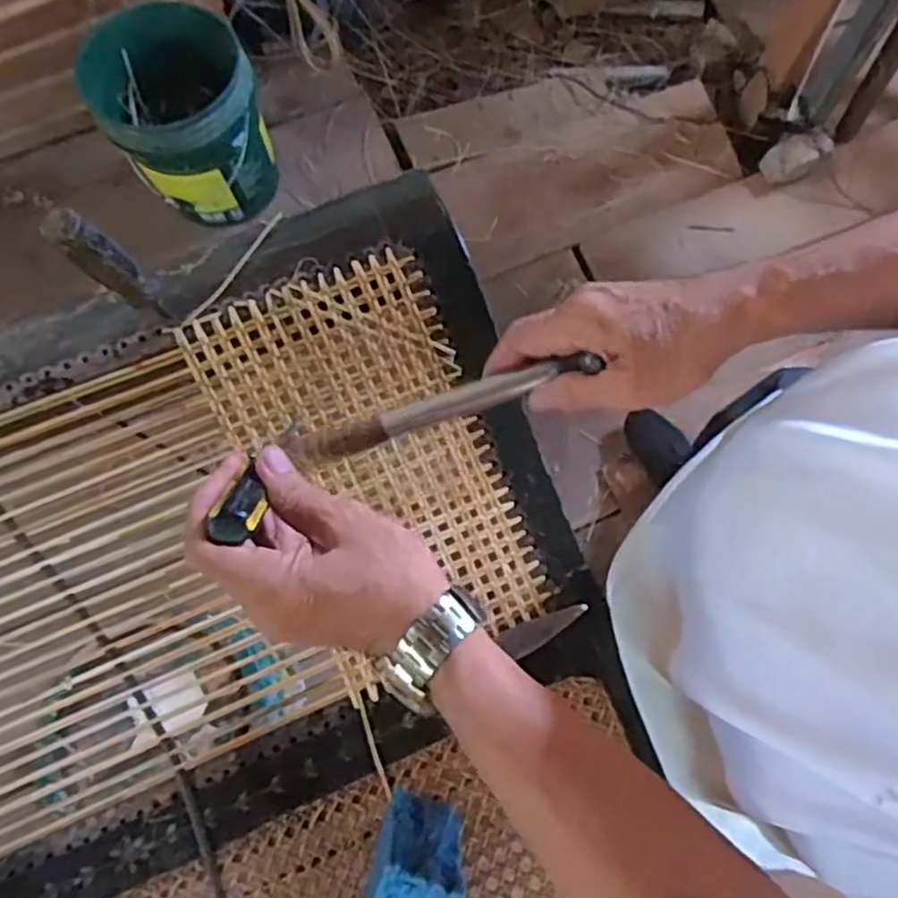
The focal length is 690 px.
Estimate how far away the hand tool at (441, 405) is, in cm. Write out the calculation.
Edge pixels: (288, 455), (604, 361)
Physical size across the line of sight: about 20.4 cm
Size in the image = sqrt((604 - 288)^2 + (455 - 361)^2) = 330 px
Distance from the camera = focal length * physical size / size in the image = 690 * 20.4 / 330 = 42.7 cm
